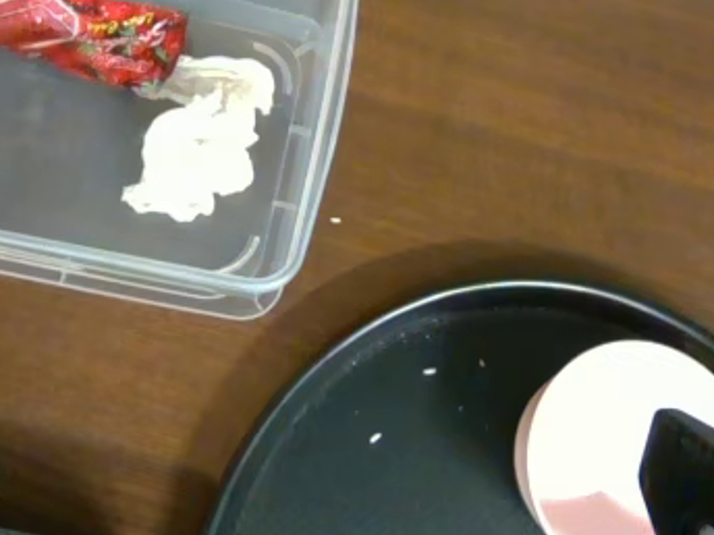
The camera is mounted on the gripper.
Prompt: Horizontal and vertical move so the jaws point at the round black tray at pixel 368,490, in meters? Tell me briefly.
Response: That's 0.024 metres right and 0.212 metres down.

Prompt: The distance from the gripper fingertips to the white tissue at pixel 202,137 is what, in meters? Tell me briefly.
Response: 0.285 metres.

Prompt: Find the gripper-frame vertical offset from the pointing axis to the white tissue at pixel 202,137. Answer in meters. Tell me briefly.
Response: Move the gripper 0.052 metres down.

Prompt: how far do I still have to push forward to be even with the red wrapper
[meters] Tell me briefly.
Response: 0.313 metres.

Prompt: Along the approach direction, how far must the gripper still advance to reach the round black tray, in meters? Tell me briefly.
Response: Roughly 0.179 metres ahead of the tips.

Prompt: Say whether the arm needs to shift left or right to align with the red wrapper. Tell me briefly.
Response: That's left.

